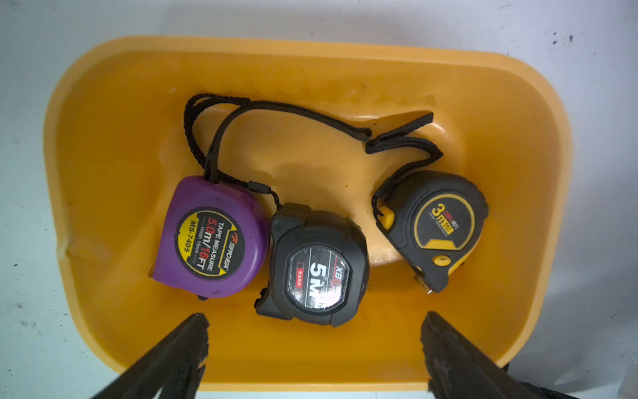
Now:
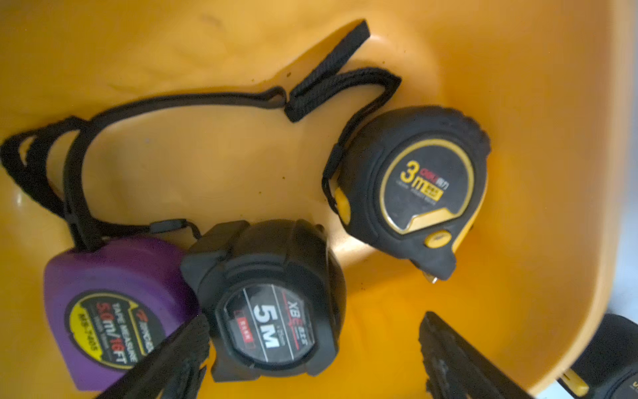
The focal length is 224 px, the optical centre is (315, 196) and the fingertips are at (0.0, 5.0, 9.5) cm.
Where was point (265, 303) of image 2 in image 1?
[321, 263]
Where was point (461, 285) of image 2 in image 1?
[444, 303]
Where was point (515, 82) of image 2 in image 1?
[510, 181]
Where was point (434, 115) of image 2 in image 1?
[461, 182]
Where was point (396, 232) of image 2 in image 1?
[418, 245]
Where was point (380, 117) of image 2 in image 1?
[425, 172]
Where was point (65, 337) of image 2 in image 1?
[172, 234]
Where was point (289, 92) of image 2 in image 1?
[377, 135]
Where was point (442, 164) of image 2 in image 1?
[458, 212]
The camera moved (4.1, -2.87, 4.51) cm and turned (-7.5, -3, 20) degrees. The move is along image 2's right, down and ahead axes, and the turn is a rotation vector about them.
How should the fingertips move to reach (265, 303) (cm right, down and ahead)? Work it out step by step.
Match in image 1: (321, 263)
Lens distortion: small
Without the rotation = (321, 263) rotated by (7.5, 3, -20) degrees = (349, 225)
Disparity in x = 349 - 265 = 84 px
Pixels from centre = 349 - 315 = 34 px
Depth = (focal length * move right - pixels from centre * move ahead) / disparity = (224 * 4.1 - 34 * 4.51) / 84 = (918.4 - 153.34) / 84 = 765.06 / 84 = 9.1 cm
Right of the camera: about -2.0 cm
Down from the camera: about 4.1 cm
Offset = (right, down, depth) - fingertips = (-2.0, 4.1, 9.1) - (0.0, 5.0, 9.5) = (-2.0, -0.9, -0.4) cm
Between the fingers? maybe
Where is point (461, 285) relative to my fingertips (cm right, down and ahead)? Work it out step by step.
Match in image 1: (444, 303)
Lens distortion: small
Without the rotation = (444, 303) rotated by (7.5, 3, -20) degrees = (479, 221)
Disparity in y = 221 - 285 = -64 px
Pixels from centre = 221 - 196 = 25 px
Depth = (focal length * move down - pixels from centre * move ahead) / disparity = (224 * (-2.87) - 25 * 4.51) / (-64) = (-642.88 - 112.75) / (-64) = -755.63 / (-64) = 11.8 cm
Right of the camera: about 7.7 cm
Down from the camera: about 4.4 cm
Offset = (right, down, depth) - fingertips = (7.7, 4.4, 11.8) - (0.0, 5.0, 9.5) = (7.7, -0.6, 2.3) cm
Between the fingers? no
